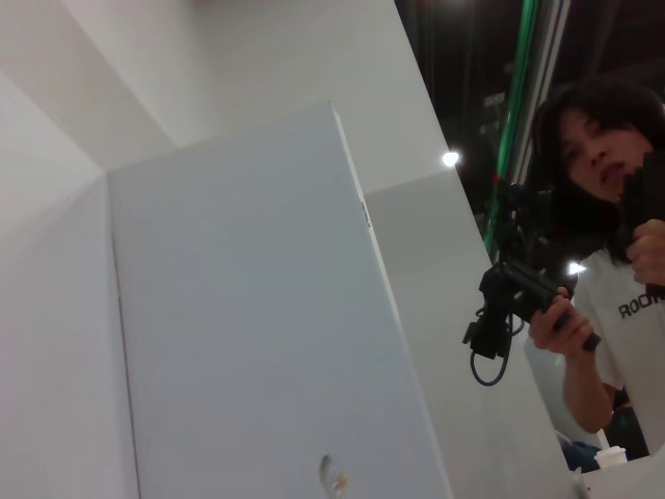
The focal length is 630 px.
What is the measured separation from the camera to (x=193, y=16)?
266.6 centimetres

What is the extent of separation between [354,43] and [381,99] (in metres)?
0.316

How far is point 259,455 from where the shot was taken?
81.8 cm

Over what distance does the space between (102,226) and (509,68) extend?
17.022ft

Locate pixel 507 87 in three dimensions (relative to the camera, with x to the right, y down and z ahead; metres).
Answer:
(1.633, -1.487, 5.730)

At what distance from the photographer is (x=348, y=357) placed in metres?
0.849

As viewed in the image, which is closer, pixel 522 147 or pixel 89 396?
pixel 89 396

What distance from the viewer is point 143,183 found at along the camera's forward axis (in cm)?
102.3

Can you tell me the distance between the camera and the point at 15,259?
27.61 inches

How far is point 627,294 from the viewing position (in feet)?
3.532

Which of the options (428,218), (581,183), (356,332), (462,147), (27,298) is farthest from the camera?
(462,147)

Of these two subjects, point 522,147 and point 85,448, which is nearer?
point 85,448

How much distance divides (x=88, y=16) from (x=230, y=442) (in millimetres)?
1096

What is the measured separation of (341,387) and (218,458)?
18.3 cm

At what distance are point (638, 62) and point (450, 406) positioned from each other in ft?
13.681

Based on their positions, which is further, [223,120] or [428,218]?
[223,120]

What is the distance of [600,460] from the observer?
6.247 ft

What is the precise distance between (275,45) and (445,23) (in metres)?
2.862

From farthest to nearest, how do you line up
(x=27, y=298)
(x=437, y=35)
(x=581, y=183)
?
1. (x=437, y=35)
2. (x=581, y=183)
3. (x=27, y=298)

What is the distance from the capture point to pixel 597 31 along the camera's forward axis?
4.652 m

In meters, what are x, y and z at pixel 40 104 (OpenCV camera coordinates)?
(-0.494, -0.257, 1.106)

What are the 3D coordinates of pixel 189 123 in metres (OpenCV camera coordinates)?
(-0.444, -0.424, 2.071)

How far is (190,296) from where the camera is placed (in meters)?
0.926
